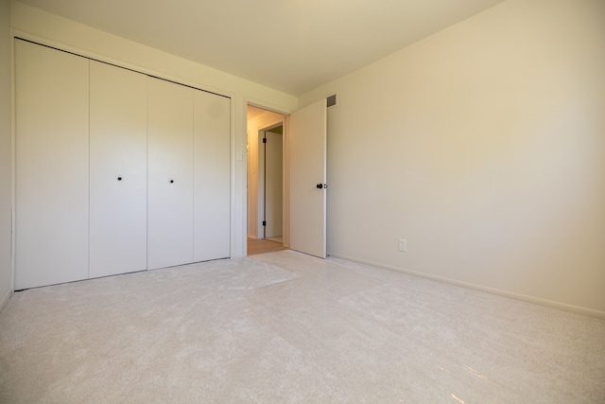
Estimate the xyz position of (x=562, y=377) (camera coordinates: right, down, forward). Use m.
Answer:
(1.15, 0.77, 1.12)

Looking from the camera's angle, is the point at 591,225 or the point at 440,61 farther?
the point at 440,61

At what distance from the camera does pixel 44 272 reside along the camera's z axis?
7.11ft

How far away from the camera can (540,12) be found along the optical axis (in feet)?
6.15

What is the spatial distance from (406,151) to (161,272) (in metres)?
2.83

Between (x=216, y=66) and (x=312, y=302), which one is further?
(x=216, y=66)

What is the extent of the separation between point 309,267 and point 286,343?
156 centimetres

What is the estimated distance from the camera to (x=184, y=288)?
86.1 inches

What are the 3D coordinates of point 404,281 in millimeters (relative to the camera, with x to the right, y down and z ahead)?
(966, 755, 2424)

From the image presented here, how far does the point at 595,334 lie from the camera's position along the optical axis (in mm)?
1482

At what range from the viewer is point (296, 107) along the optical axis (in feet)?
13.0

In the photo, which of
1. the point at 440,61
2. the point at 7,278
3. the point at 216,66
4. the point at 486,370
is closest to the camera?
the point at 486,370

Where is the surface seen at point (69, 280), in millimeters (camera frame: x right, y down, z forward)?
(-2076, 699, 2271)

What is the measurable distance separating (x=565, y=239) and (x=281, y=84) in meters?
3.35

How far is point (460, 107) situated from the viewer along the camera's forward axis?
7.43 ft

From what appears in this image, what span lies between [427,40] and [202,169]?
2.75 meters

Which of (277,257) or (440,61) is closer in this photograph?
(440,61)

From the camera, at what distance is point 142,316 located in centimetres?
166

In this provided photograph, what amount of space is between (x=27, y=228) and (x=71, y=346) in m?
1.43

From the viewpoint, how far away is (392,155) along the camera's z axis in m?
2.78

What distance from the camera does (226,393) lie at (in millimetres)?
1018

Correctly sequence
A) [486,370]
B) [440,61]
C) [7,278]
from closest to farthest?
[486,370], [7,278], [440,61]

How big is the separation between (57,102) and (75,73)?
0.31m
